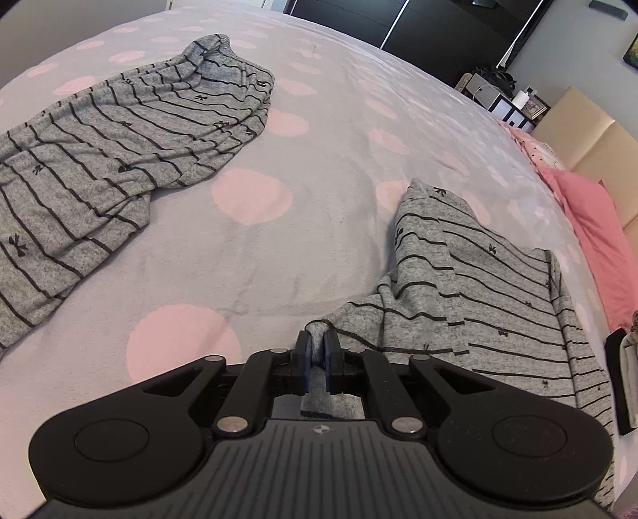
In terms of distance to the camera, between the grey bedspread located at (327, 248) and the spot at pixel (258, 51) the larger belongs to the spot at pixel (258, 51).
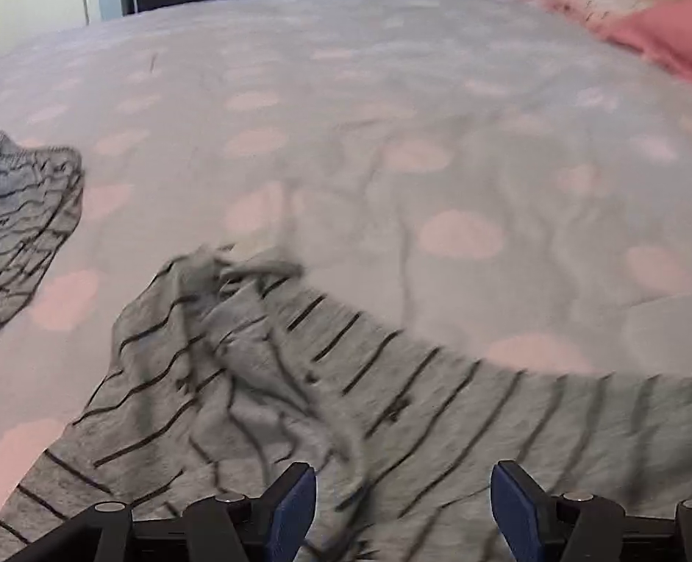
In terms of distance to the camera, between the spot at pixel (168, 439) and the spot at pixel (615, 367) the larger belongs to the spot at pixel (615, 367).
